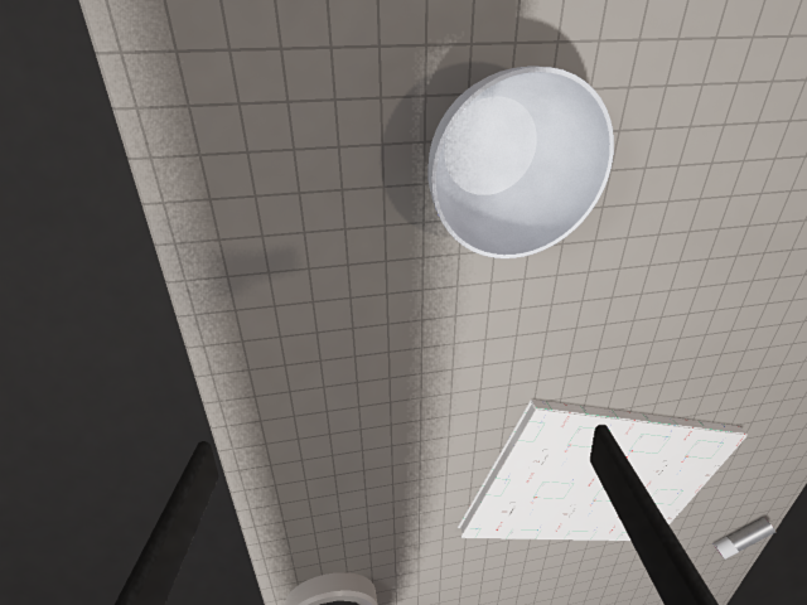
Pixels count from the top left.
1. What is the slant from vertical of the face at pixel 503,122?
approximately 90 deg
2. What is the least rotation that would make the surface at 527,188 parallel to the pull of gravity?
approximately 32 deg
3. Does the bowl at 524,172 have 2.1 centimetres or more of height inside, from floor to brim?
yes
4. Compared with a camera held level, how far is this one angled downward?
approximately 57 deg
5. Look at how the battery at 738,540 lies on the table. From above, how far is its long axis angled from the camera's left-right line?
approximately 35 deg
